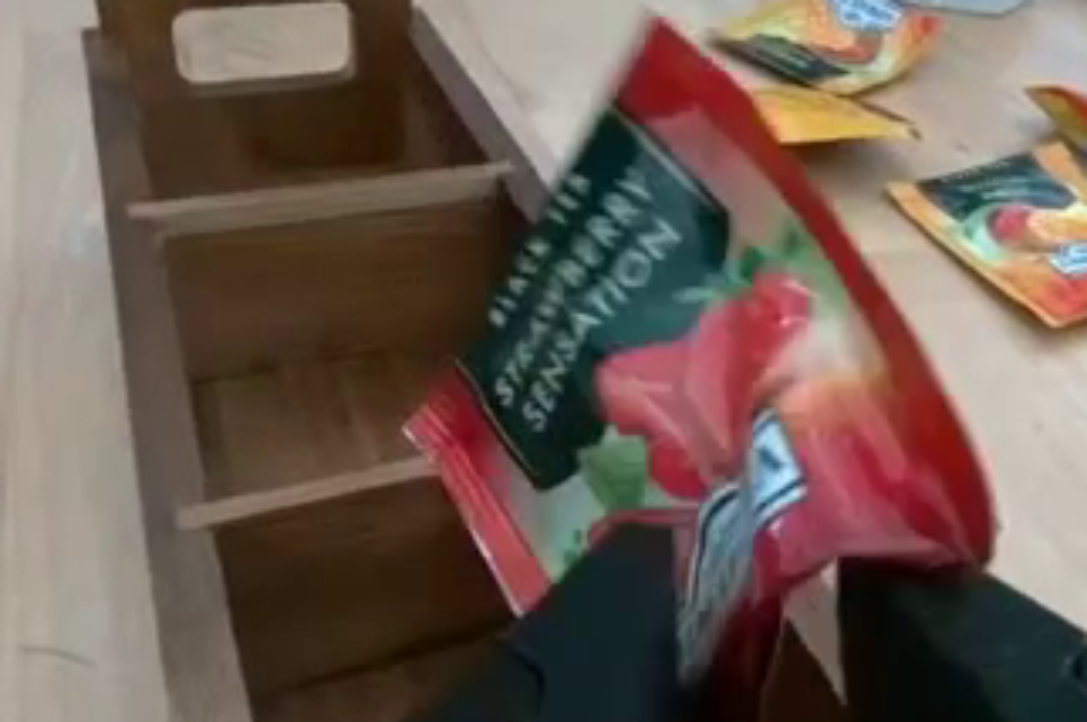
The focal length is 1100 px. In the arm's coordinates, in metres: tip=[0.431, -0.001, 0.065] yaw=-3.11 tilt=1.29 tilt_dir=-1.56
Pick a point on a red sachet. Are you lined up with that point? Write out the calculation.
Red sachet: pixel (697, 406)
Going straight down, the gripper lands at: (756, 545)
Error right in the image ~ -0.007 m
Error up in the image ~ 0.006 m
Image right, in the arm's axes = (cos(yaw), sin(yaw)) = (cos(-3.11), sin(-3.11)) = (-1.000, -0.032)
Image up, in the arm's axes = (-sin(yaw), cos(yaw)) = (0.032, -1.000)
Move = error right * image right + error up * image up = -0.007 * (-1.000, -0.032) + 0.006 * (0.032, -1.000) = (0.007, -0.006) m
Target = tip + move = (0.431, -0.001) + (0.007, -0.006) = (0.438, -0.007) m
Distance to move = sqrt(0.007**2 + (-0.006)**2) = 0.009 m
Lined up (within 0.02 m)? 0.009 < 0.02, so yes
